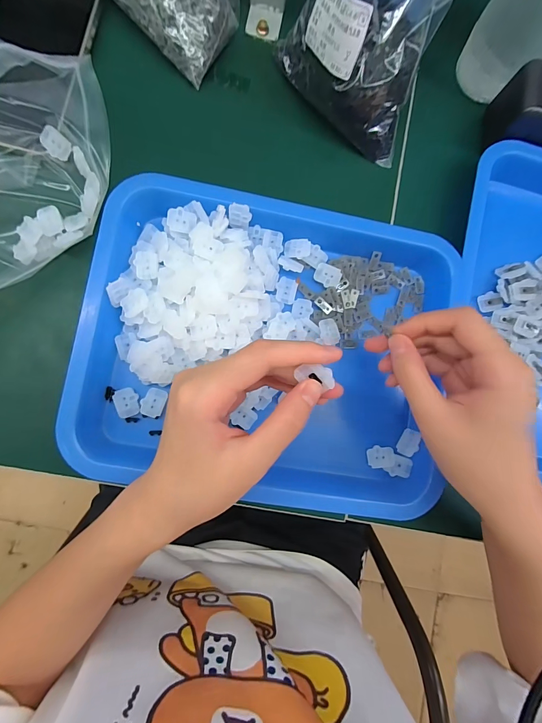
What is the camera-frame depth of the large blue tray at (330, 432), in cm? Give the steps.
Edge pixels: (56, 420), (443, 484)
Actual size across the view ≈ 31.1 cm
Size in pixels = √((443 - 56)² + (484 - 420)²) = 392 px
Focal length ≈ 330 px
Distance from the camera = focal length · actual size / size in pixels = 330 · 31.1 / 392 = 26.2 cm
